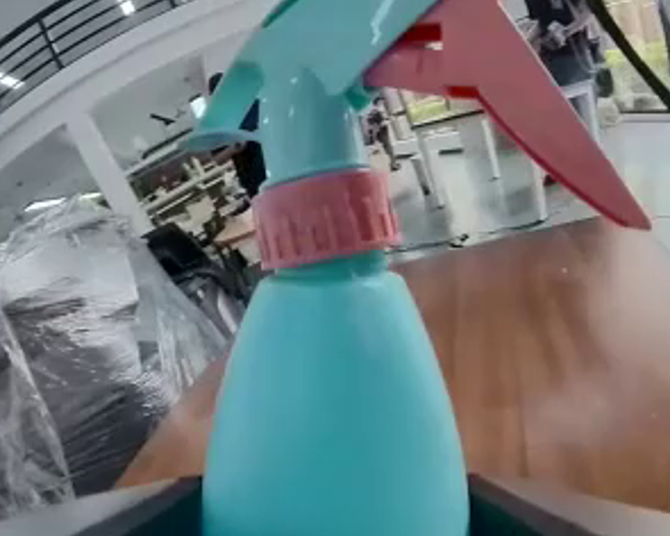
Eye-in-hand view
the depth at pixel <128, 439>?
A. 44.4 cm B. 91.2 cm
A
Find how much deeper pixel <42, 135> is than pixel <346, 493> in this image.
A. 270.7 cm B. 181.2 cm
A
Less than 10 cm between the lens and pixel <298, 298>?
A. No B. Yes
B
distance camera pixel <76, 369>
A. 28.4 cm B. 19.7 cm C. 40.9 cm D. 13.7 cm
C
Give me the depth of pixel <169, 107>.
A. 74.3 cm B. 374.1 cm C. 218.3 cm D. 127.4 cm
B
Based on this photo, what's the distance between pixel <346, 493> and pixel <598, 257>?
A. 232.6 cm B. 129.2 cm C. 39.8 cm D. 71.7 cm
C
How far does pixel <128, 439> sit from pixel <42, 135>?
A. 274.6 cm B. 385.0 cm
B
